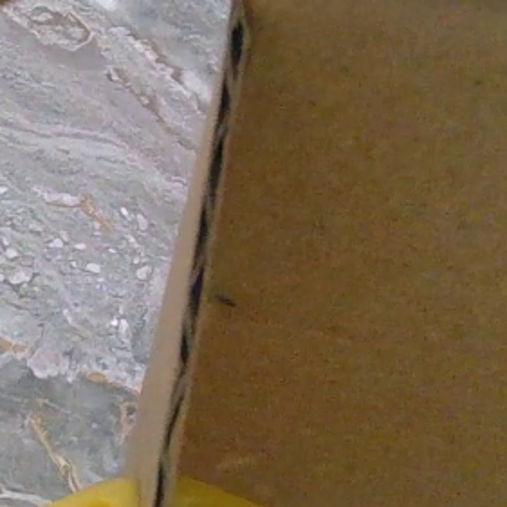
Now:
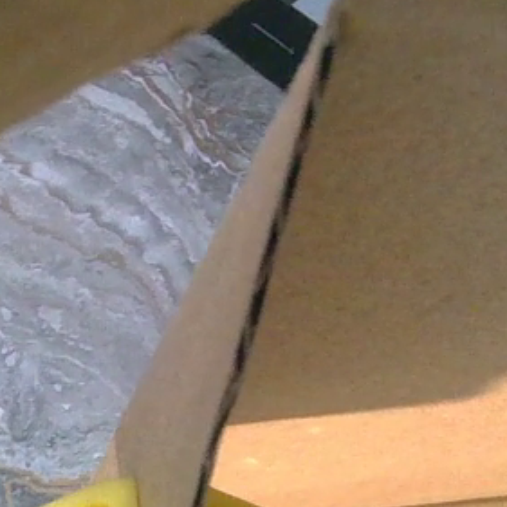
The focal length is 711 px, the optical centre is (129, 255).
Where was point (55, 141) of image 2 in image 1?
[209, 54]
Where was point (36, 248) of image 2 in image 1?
[180, 161]
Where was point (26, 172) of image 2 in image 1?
[177, 78]
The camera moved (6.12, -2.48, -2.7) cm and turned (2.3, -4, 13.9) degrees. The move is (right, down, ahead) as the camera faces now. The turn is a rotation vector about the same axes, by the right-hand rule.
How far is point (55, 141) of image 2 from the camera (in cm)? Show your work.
Match in image 1: (209, 54)
Lens distortion: small
Without the rotation = (209, 54) rotated by (-2.3, 4, -13.9) degrees = (211, 64)
Shift in x = 211 - 55 = 156 px
Pixels from centre = 211 - 129 = 82 px
Depth = (focal length * move right - pixels from centre * move ahead) / shift = (711 * 6.12 - 82 * (-2.7)) / 156 = (4351.32 - (-221.4)) / 156 = 4572.72 / 156 = 29.3 cm
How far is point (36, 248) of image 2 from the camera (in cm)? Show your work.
Match in image 1: (180, 161)
Lens distortion: small
Without the rotation = (180, 161) rotated by (-2.3, 4, -13.9) degrees = (209, 174)
Shift in x = 209 - 36 = 173 px
Pixels from centre = 209 - 129 = 80 px
Depth = (focal length * move right - pixels from centre * move ahead) / shift = (711 * 6.12 - 80 * (-2.7)) / 173 = (4351.32 - (-216)) / 173 = 4567.32 / 173 = 26.4 cm
